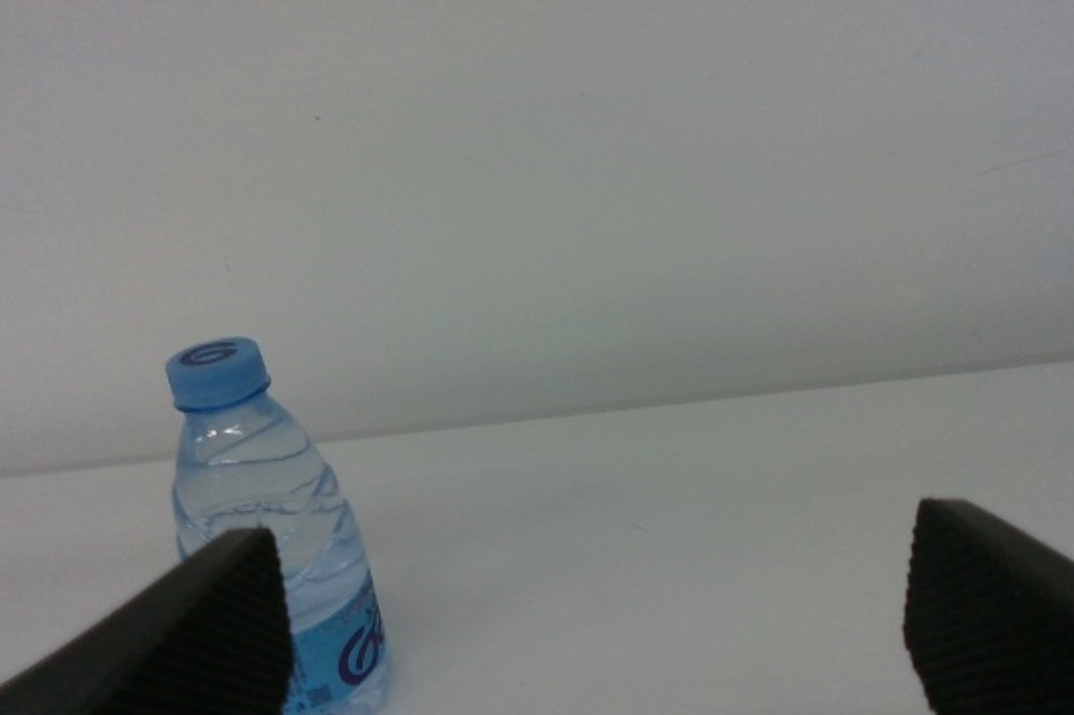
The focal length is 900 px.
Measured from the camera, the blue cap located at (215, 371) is 32.7 centimeters away.
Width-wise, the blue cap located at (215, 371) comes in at 3.2 centimeters.
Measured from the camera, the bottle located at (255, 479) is 32.6 centimeters away.
